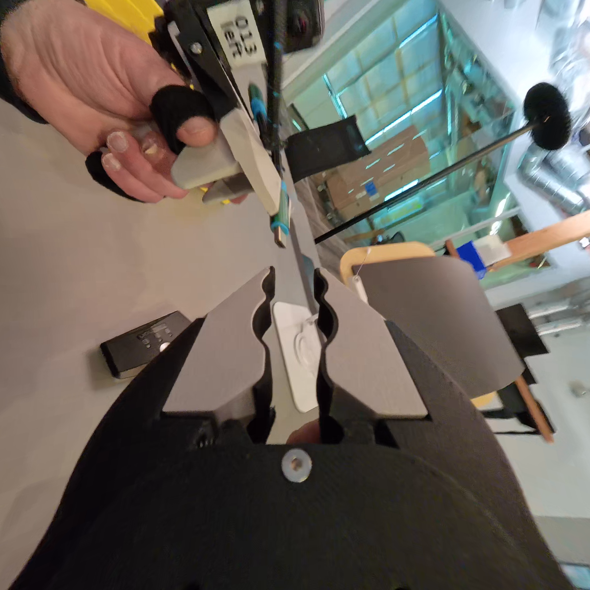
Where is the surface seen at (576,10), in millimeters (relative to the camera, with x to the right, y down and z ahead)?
(2360, -2391, 2079)

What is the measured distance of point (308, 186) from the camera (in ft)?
12.741

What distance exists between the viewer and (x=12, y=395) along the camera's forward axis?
184 millimetres

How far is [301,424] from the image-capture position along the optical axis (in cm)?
45.3

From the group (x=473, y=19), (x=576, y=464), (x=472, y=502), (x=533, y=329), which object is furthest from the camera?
(x=576, y=464)

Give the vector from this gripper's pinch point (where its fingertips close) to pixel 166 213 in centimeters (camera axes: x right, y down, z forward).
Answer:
(-19.5, -10.9, 22.1)

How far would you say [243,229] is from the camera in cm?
54.1

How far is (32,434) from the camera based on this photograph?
0.605 feet

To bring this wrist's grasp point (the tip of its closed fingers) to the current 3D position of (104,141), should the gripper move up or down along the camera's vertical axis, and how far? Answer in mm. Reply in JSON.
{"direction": "up", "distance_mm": 95}

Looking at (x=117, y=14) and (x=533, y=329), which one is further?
(x=533, y=329)

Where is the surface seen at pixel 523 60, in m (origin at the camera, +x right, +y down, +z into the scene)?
(2.369, -2.429, 2.563)

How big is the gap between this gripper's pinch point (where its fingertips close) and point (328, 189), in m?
4.351

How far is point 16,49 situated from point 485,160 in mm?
5518

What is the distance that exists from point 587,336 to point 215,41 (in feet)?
16.688

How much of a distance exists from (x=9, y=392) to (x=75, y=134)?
19.3 centimetres

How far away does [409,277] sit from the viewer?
508 millimetres

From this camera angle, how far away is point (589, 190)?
2.271 metres

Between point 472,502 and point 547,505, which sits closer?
point 472,502

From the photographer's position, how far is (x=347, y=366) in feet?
0.249

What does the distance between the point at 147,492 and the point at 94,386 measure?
243 mm

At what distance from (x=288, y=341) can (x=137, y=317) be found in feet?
0.969

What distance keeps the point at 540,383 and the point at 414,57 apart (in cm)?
601.1

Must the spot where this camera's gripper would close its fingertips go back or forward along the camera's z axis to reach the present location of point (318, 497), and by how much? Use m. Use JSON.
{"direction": "back", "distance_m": 0.107}

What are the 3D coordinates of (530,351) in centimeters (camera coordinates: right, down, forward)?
(140.9, 33.9, 147.9)

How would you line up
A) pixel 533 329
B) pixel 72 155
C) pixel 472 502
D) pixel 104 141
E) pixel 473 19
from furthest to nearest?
pixel 473 19 > pixel 533 329 > pixel 72 155 > pixel 104 141 > pixel 472 502

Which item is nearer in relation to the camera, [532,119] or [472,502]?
[472,502]

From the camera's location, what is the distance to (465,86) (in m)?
4.201
